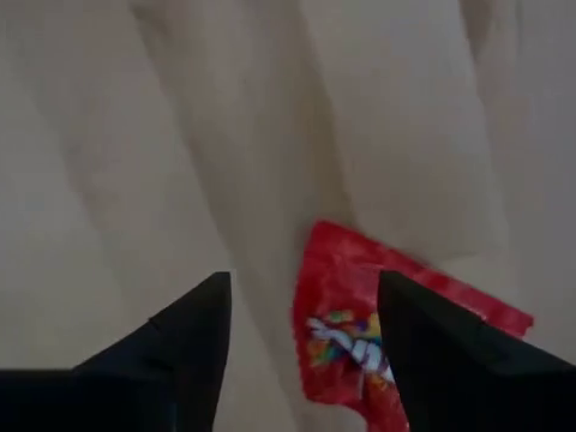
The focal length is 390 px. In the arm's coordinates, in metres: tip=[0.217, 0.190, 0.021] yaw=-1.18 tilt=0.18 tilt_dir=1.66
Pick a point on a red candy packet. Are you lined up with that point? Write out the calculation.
Red candy packet: pixel (346, 288)
Spot straight below the gripper: (302, 254)
Gap right in the picture: about 0.014 m
Gap up in the picture: about -0.008 m
Picture right, in the arm's axes = (cos(yaw), sin(yaw)) = (cos(-1.18), sin(-1.18)) = (0.381, -0.925)
Picture up, in the arm's axes = (-sin(yaw), cos(yaw)) = (0.925, 0.381)
Move = gap right * picture right + gap up * picture up = 0.014 * (0.381, -0.925) + (-0.008) * (0.925, 0.381) = (-0.002, -0.016) m
Target = tip + move = (0.217, 0.190) + (-0.002, -0.016) = (0.215, 0.174) m
Length of the move = sqrt((-0.002)^2 + (-0.016)^2) = 0.016 m
Lined up (within 0.02 m)? 0.016 < 0.02, so yes
